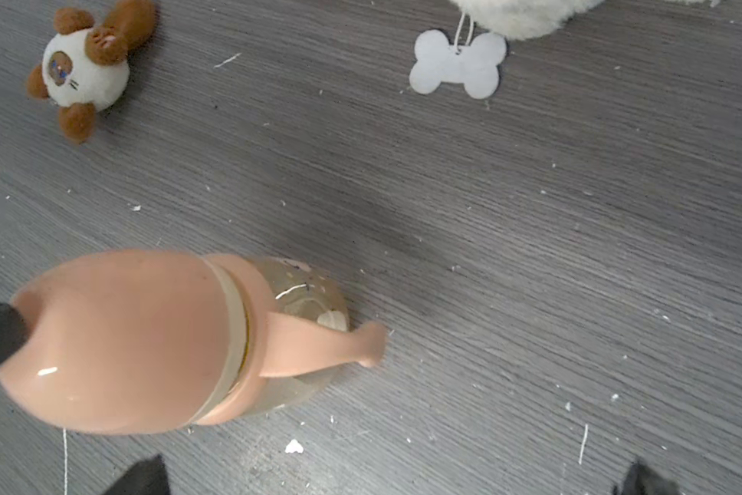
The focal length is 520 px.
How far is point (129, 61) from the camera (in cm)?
40.6
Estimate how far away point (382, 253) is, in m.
0.294
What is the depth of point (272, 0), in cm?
36.7
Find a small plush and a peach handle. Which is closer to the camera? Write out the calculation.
Small plush: at (79, 75), depth ~ 36.8 cm
Peach handle: at (304, 347), depth ~ 20.4 cm
Compare the depths: 20.4 < 36.8
Closer: peach handle
